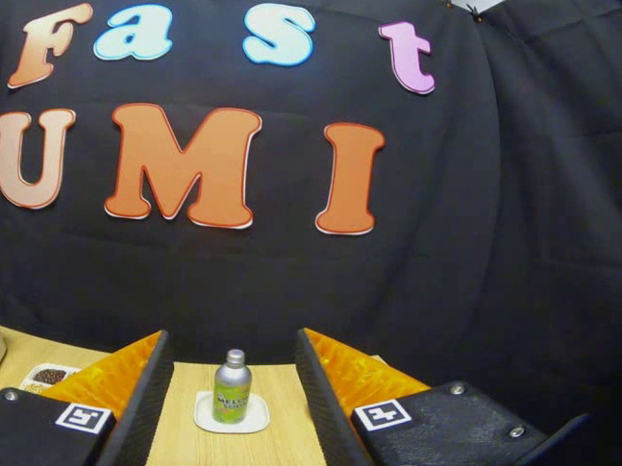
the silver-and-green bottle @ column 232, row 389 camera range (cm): 43
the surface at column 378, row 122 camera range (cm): 75
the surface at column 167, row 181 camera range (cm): 65
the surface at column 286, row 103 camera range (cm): 68
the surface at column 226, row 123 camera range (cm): 66
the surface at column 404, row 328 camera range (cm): 87
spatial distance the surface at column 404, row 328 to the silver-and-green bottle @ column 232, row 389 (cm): 59
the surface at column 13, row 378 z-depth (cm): 36
